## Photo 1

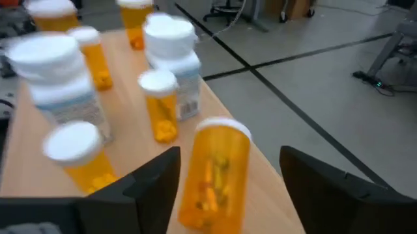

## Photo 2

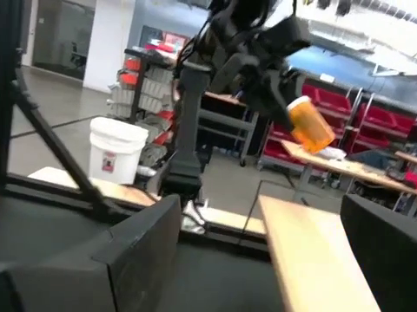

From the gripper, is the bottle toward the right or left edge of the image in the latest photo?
right
